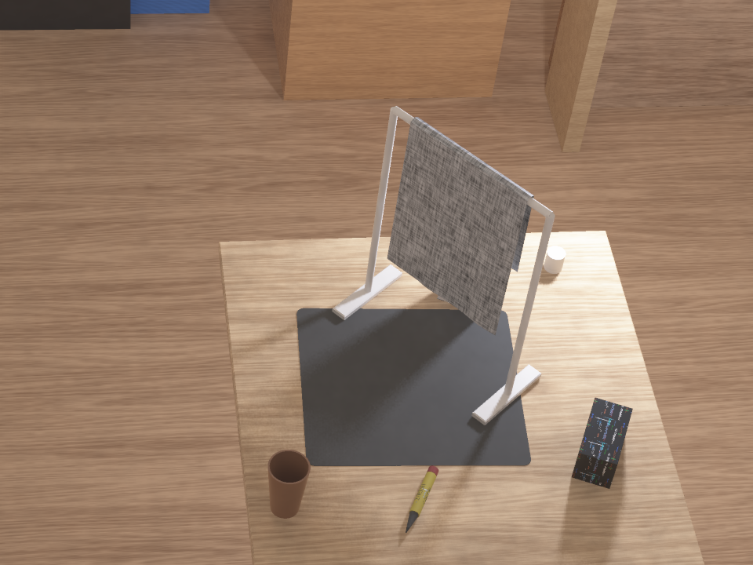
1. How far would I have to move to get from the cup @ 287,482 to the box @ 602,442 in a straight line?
Roughly 54 cm.
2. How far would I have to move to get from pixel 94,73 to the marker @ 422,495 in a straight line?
Roughly 231 cm.
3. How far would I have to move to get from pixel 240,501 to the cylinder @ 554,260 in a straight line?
Roughly 107 cm.
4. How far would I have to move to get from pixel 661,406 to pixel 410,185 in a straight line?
Roughly 153 cm.
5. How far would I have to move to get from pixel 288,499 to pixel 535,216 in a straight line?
Roughly 199 cm.
